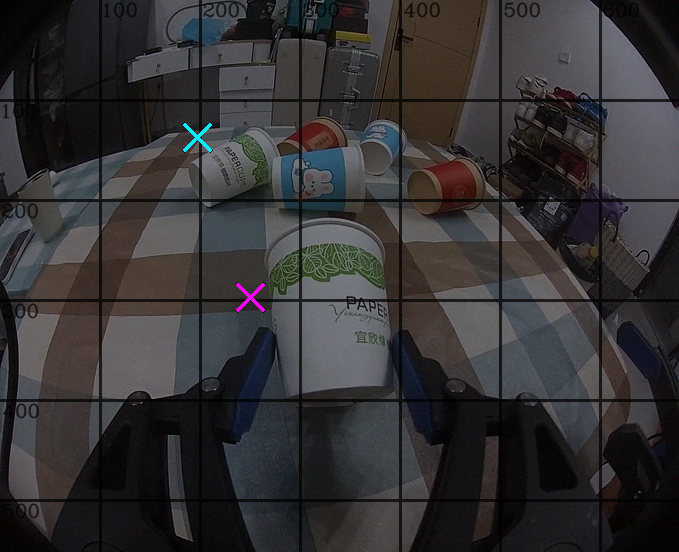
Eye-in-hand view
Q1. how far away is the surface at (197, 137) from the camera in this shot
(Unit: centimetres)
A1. 43.0 centimeters

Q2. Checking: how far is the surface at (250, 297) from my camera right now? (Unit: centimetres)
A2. 18.1 centimeters

